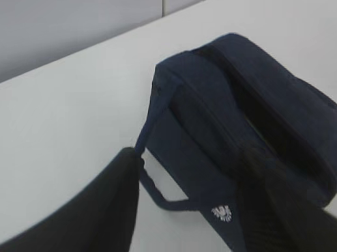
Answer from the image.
**Question:** Is the gripper currently to the right of the bag located at 260,96, so that it must move left? True or false?
**Answer:** false

**Question:** Would the bag located at 260,96 remain out ahead of the end effector after it moves 420 millimetres forward? True or false?
**Answer:** false

